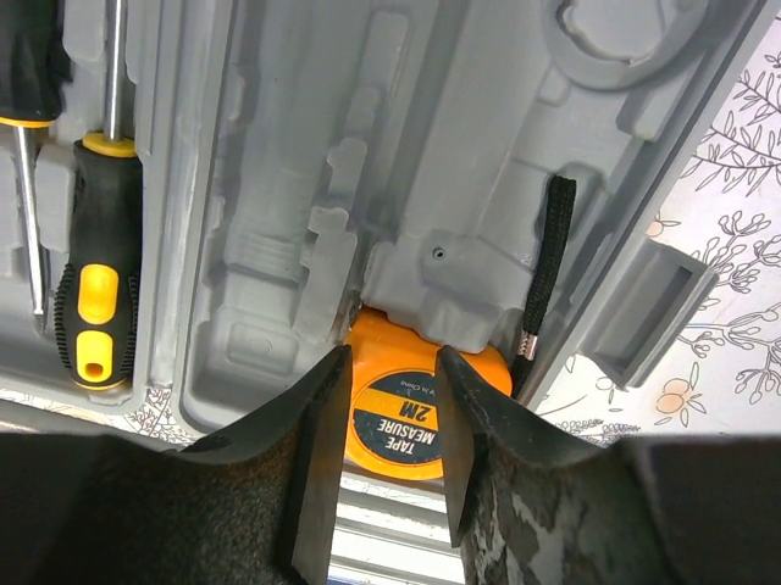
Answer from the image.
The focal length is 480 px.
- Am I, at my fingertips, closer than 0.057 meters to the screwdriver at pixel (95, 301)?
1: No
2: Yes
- 1
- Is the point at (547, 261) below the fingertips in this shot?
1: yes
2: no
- 2
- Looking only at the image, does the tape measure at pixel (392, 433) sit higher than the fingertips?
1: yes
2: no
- 2
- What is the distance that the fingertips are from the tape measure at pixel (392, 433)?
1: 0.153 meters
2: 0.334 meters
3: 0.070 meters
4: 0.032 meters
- 4
